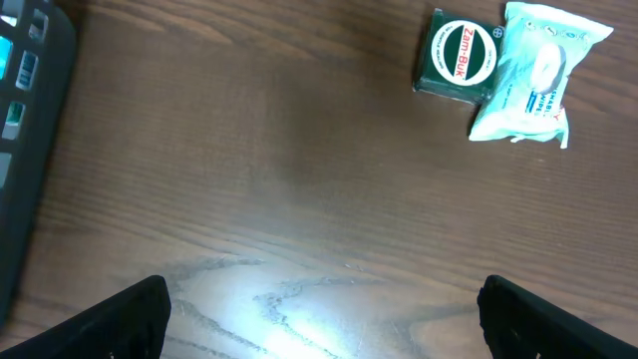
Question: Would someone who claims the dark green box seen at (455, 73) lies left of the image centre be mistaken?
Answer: yes

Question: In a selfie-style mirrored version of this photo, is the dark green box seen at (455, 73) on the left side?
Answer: yes

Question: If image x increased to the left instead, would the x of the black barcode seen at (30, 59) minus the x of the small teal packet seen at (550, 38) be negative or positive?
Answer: positive

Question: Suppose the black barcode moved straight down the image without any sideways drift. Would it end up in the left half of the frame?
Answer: yes

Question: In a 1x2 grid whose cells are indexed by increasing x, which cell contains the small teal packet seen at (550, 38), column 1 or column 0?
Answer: column 1

